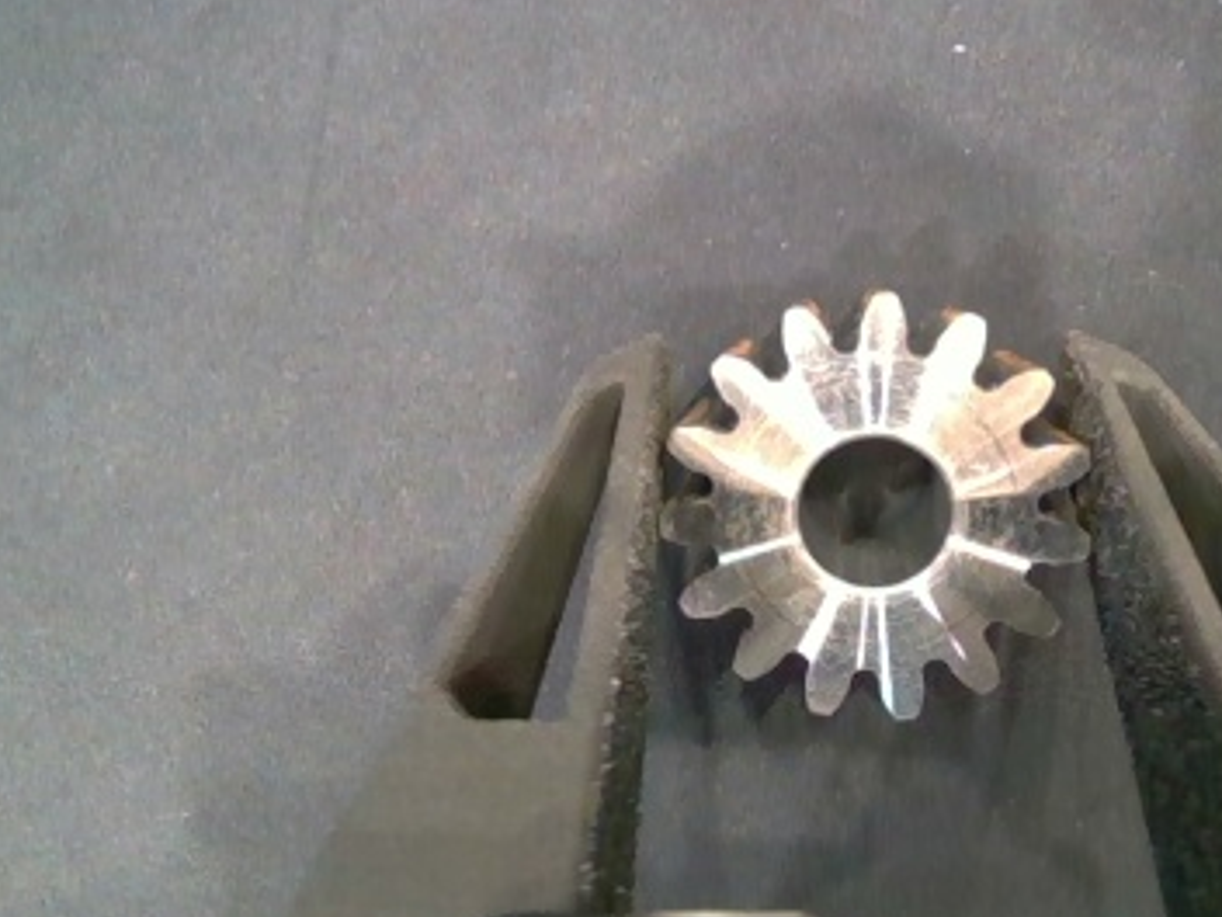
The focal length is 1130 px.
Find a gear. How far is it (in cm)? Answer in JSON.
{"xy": [873, 526], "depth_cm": 12.4}
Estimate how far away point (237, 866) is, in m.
0.144
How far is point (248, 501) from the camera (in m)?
0.137
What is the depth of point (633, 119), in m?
0.128
